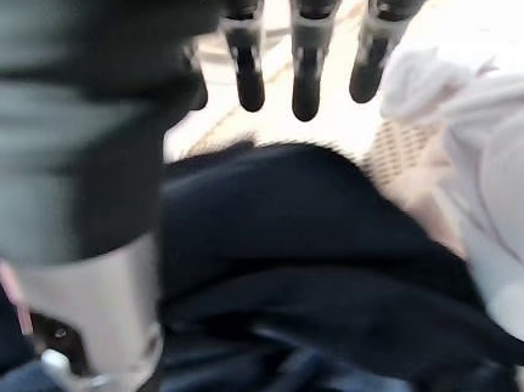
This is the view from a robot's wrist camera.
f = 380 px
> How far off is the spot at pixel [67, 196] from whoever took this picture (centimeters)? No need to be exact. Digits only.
7
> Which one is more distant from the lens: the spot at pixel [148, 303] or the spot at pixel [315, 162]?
spot at pixel [315, 162]
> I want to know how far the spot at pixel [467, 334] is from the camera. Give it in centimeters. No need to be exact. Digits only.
17
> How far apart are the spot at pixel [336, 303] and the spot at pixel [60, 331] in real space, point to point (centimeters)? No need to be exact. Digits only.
11
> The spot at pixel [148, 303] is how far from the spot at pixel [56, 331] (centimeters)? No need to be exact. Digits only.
2
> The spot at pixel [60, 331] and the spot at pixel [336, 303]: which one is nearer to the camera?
spot at pixel [60, 331]
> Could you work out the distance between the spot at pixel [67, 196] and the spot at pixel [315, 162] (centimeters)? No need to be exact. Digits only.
12
